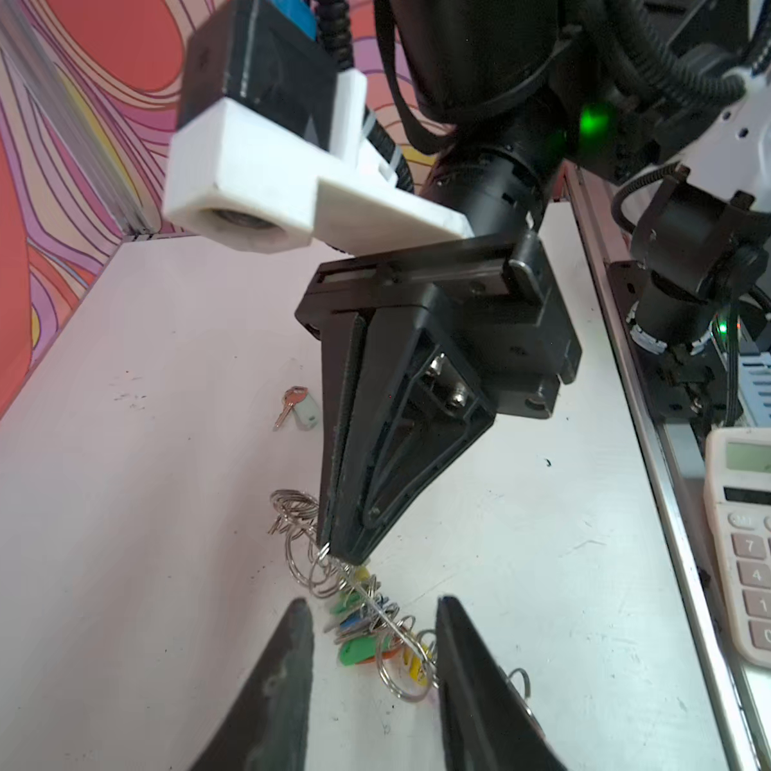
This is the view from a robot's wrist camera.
- What are the coordinates, in centimeters, of the key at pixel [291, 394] in a camera-centered frame with axes x right, y down, z forward?
= (-8.9, 1.6, 47.1)
